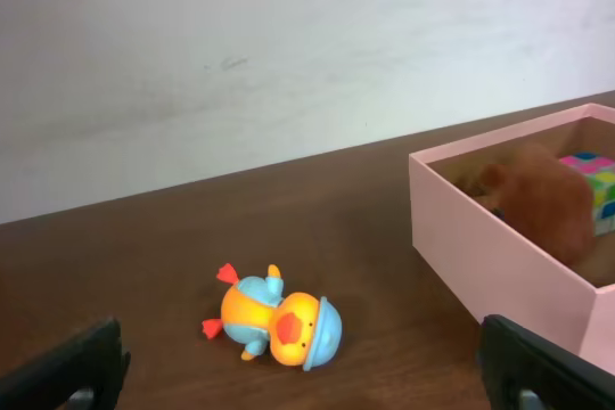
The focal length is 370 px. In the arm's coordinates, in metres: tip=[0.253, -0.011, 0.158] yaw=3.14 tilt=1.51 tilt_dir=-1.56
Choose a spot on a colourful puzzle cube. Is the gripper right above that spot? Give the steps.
Colourful puzzle cube: at (614, 178)
Going straight down, the gripper lands: below the picture
Error right in the picture ≈ 0.245 m
Error up in the picture ≈ 0.212 m
Picture right, in the arm's axes = (cos(yaw), sin(yaw)) = (cos(3.14), sin(3.14)) = (-1.000, 0.002)
Picture up, in the arm's axes = (-sin(yaw), cos(yaw)) = (-0.002, -1.000)
Move = error right × picture right + error up × picture up = 0.245 × (-1.000, 0.002) + 0.212 × (-0.002, -1.000) = (-0.245, -0.212) m
New position = tip + move = (0.253, -0.011) + (-0.245, -0.212) = (0.008, -0.223) m
Distance to move = √((-0.245)² + (-0.212)²) = 0.324 m
Lined up (within 0.02 m)? 0.324 ≥ 0.02, so no
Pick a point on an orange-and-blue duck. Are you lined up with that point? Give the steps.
Orange-and-blue duck: at (295, 324)
Going straight down, the gripper lands: below the picture
Error right in the picture ≈ -0.031 m
Error up in the picture ≈ 0.125 m
Picture right, in the arm's axes = (cos(yaw), sin(yaw)) = (cos(3.14), sin(3.14)) = (-1.000, 0.002)
Picture up, in the arm's axes = (-sin(yaw), cos(yaw)) = (-0.002, -1.000)
Move = error right × picture right + error up × picture up = -0.031 × (-1.000, 0.002) + 0.125 × (-0.002, -1.000) = (0.031, -0.125) m
New position = tip + move = (0.253, -0.011) + (0.031, -0.125) = (0.284, -0.136) m
Distance to move = √(0.031² + (-0.125)²) = 0.129 m
Lined up (within 0.02 m)? 0.129 ≥ 0.02, so no
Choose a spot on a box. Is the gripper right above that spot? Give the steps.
Box: at (593, 305)
Going straight down, the gripper lands: below the picture
Error right in the picture ≈ 0.129 m
Error up in the picture ≈ 0.065 m
Picture right, in the arm's axes = (cos(yaw), sin(yaw)) = (cos(3.14), sin(3.14)) = (-1.000, 0.002)
Picture up, in the arm's axes = (-sin(yaw), cos(yaw)) = (-0.002, -1.000)
Move = error right × picture right + error up × picture up = 0.129 × (-1.000, 0.002) + 0.065 × (-0.002, -1.000) = (-0.129, -0.065) m
New position = tip + move = (0.253, -0.011) + (-0.129, -0.065) = (0.124, -0.076) m
Distance to move = √((-0.129)² + (-0.065)²) = 0.144 m
Lined up (within 0.02 m)? 0.144 ≥ 0.02, so no
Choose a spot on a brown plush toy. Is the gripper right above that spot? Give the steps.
Brown plush toy: at (538, 191)
Going straight down, the gripper lands: below the picture
Error right in the picture ≈ 0.169 m
Error up in the picture ≈ 0.189 m
Picture right, in the arm's axes = (cos(yaw), sin(yaw)) = (cos(3.14), sin(3.14)) = (-1.000, 0.002)
Picture up, in the arm's axes = (-sin(yaw), cos(yaw)) = (-0.002, -1.000)
Move = error right × picture right + error up × picture up = 0.169 × (-1.000, 0.002) + 0.189 × (-0.002, -1.000) = (-0.169, -0.189) m
New position = tip + move = (0.253, -0.011) + (-0.169, -0.189) = (0.084, -0.200) m
Distance to move = √((-0.169)² + (-0.189)²) = 0.254 m
Lined up (within 0.02 m)? 0.254 ≥ 0.02, so no
